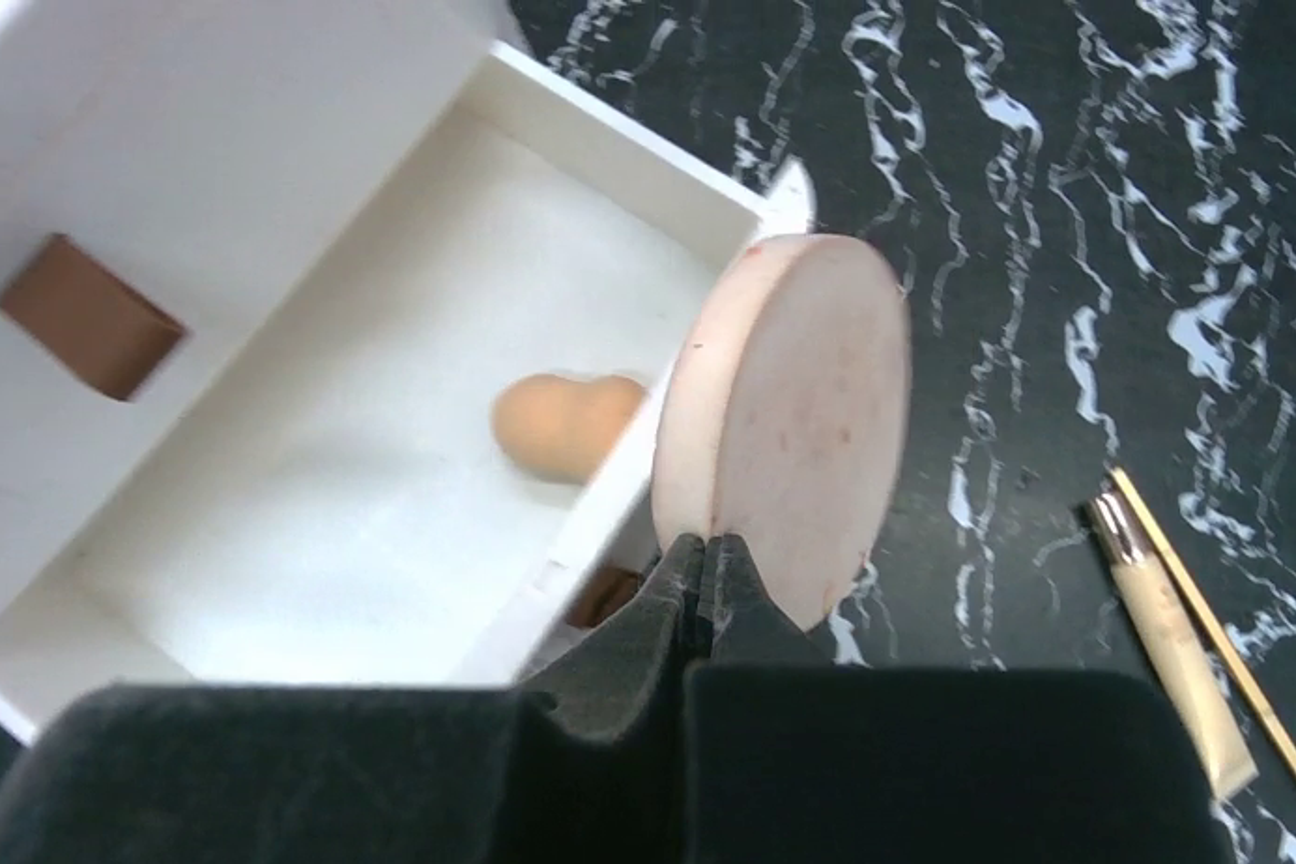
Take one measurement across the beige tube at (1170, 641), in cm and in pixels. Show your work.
Physical size ~ 12.8 cm
Endpoints: (1104, 493), (1237, 790)
Apparent size = sqrt((1237 - 1104)**2 + (790 - 493)**2) = 325 px
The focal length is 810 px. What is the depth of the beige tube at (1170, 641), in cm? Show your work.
Distance from the camera = focal length * physical size / apparent size = 810 * 12.8 / 325 = 31.9 cm
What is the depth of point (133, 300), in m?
0.169
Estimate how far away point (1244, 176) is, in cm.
37.1
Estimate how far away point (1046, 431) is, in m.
0.359
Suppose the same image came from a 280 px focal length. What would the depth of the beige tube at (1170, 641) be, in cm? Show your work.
Distance from the camera = focal length * physical size / apparent size = 280 * 12.8 / 325 = 11.0 cm
